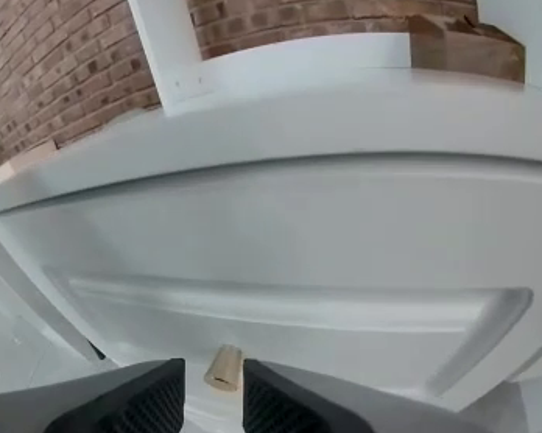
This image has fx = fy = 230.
the spot at (240, 35) camera depth	571 mm
depth to the spot at (14, 151)	804 mm
the spot at (340, 49) z-depth	504 mm
